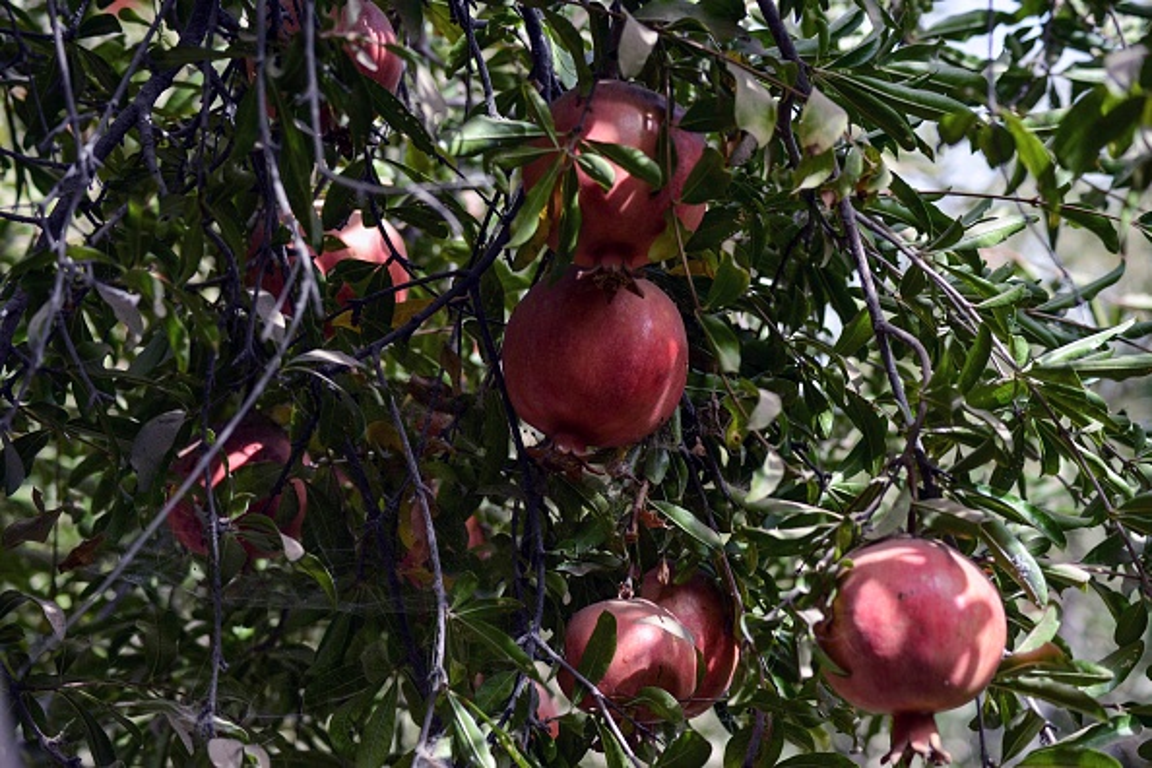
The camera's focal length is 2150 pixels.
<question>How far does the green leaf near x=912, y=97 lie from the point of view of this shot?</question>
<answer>42 in</answer>
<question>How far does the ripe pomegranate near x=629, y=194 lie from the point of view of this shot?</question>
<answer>39 in</answer>
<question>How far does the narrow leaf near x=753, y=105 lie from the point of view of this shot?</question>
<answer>38 in</answer>
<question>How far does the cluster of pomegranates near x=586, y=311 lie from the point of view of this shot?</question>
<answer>40 in</answer>
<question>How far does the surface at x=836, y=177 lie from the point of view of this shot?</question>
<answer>40 in</answer>
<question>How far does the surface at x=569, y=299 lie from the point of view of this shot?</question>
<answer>40 in</answer>
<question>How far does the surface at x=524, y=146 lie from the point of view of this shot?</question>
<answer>39 in</answer>
